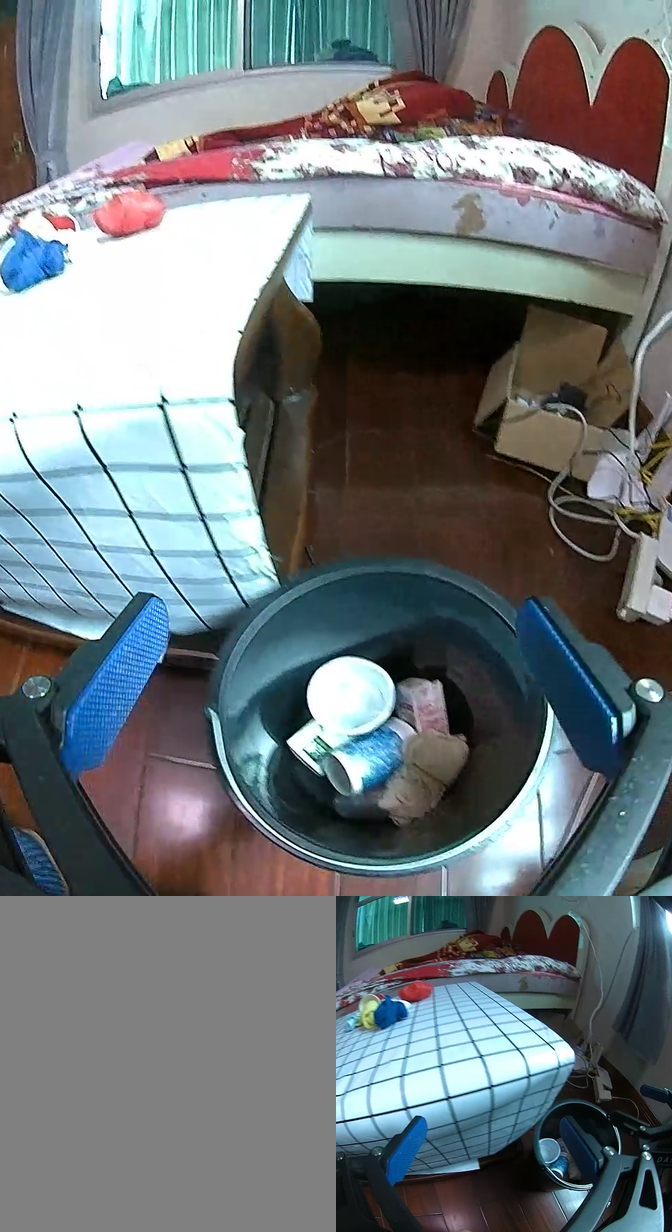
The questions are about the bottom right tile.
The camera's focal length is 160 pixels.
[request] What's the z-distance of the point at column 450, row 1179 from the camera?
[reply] 38.6 cm
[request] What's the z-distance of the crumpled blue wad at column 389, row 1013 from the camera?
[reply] 23.2 cm
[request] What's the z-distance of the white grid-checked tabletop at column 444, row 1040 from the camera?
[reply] 20.5 cm
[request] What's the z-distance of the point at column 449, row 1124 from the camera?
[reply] 16.4 cm
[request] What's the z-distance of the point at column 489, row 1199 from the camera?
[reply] 35.3 cm
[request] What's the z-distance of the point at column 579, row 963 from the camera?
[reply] 79.2 cm
